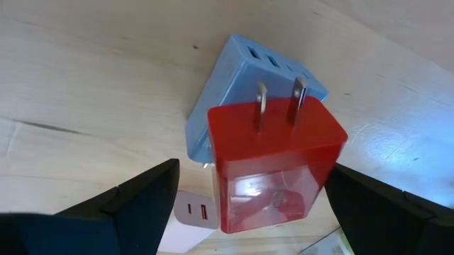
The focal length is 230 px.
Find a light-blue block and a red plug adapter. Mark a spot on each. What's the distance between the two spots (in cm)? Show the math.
Light-blue block: pixel (250, 64), depth ≈ 8.2 cm
Red plug adapter: pixel (278, 138), depth ≈ 7.8 cm
Gap in the image plane ≈ 2.8 cm
Depth gap = 8.2 − 7.8 = 0.4 cm
Distance = √(gap in the image plane² + depth gap²) = √(2.8² + 0.4²) = 2.8 cm
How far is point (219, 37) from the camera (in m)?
0.100
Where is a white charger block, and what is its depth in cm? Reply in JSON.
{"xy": [193, 223], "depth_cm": 16.8}
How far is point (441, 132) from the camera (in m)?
0.194
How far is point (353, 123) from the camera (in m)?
0.162
